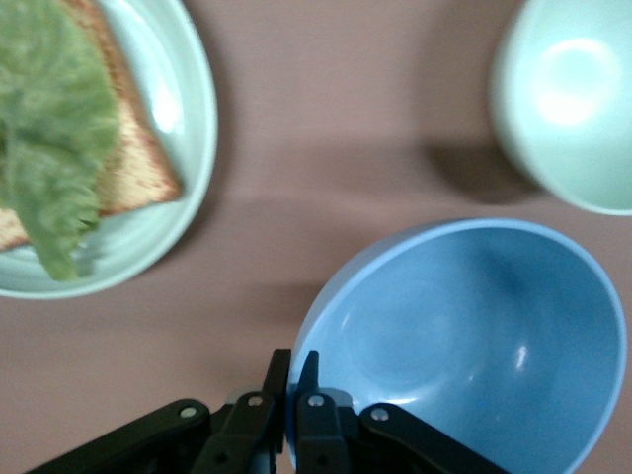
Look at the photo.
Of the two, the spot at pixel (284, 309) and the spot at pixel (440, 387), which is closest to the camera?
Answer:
The spot at pixel (440, 387)
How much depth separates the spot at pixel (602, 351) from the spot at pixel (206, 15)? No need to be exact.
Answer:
52 millimetres
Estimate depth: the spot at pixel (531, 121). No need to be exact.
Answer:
225 millimetres
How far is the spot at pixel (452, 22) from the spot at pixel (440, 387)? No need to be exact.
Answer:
204 millimetres
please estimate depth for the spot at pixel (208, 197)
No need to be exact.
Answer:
232 millimetres
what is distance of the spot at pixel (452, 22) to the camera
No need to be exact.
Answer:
217 millimetres
